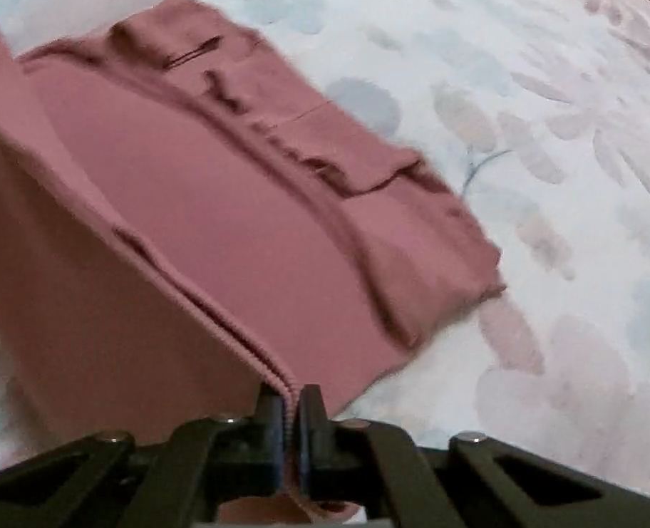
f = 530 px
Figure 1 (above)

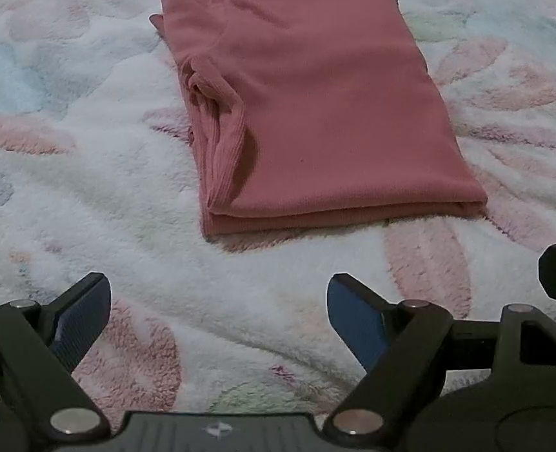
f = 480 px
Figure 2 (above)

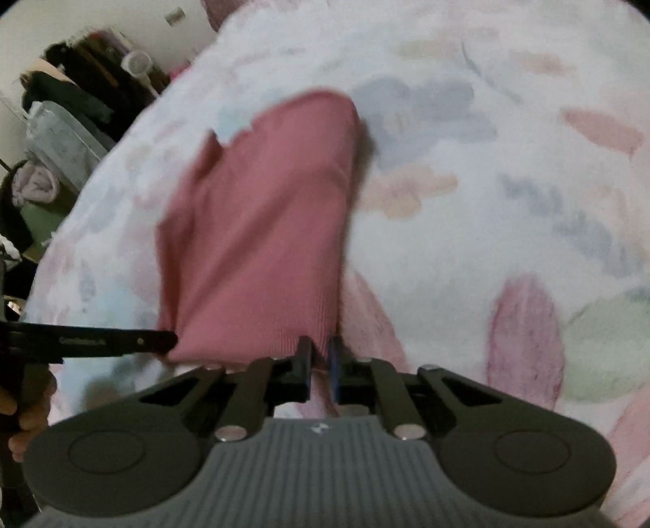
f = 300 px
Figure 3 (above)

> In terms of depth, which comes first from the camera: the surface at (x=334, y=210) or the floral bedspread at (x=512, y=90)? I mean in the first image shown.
the surface at (x=334, y=210)
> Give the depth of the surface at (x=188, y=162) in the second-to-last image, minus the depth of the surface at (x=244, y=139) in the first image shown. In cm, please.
-10.5 centimeters
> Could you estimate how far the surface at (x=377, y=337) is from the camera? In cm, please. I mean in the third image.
around 14.9 centimeters
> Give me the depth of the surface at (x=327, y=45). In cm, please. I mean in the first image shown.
around 57.6 centimeters
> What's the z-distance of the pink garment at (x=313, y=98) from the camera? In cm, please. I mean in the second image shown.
around 32.2 centimeters
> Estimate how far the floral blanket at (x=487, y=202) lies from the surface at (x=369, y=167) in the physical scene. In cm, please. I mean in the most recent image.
around 10.4 centimeters
